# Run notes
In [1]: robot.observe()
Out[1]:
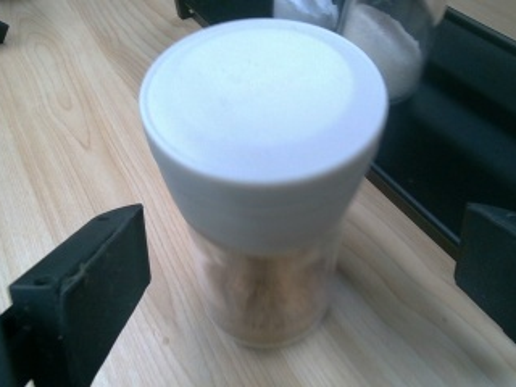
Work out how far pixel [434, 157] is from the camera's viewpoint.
The camera depth at pixel [434, 157] is 9.0 inches.
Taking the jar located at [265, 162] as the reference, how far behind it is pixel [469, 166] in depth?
The additional distance from the camera to pixel [469, 166], beyond the jar located at [265, 162], is 6.1 inches.
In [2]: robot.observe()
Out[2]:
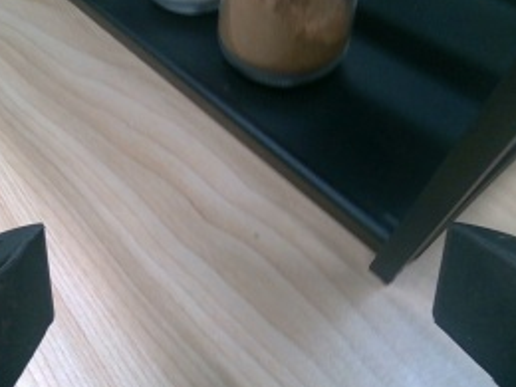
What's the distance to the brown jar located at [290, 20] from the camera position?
Relative to the camera, the brown jar located at [290, 20] sits at a depth of 7.7 inches.
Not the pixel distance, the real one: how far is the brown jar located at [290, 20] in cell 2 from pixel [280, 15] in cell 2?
The actual distance between the brown jar located at [290, 20] in cell 2 and pixel [280, 15] in cell 2 is close to 0.2 inches.
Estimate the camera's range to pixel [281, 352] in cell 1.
From the lens, pixel [281, 352] in cell 1 is about 6.7 inches away.
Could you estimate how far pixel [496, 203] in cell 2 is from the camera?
From the lens, pixel [496, 203] in cell 2 is about 8.4 inches away.
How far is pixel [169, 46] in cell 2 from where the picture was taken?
Seen from the camera, pixel [169, 46] in cell 2 lies at a depth of 9.6 inches.
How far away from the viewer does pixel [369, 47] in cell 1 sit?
The distance from the camera to pixel [369, 47] in cell 1 is 8.5 inches.
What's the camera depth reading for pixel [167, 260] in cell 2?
From where the picture was taken, pixel [167, 260] in cell 2 is about 7.0 inches away.
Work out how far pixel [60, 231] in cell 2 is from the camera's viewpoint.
From where the picture was taken, pixel [60, 231] in cell 2 is about 7.1 inches away.
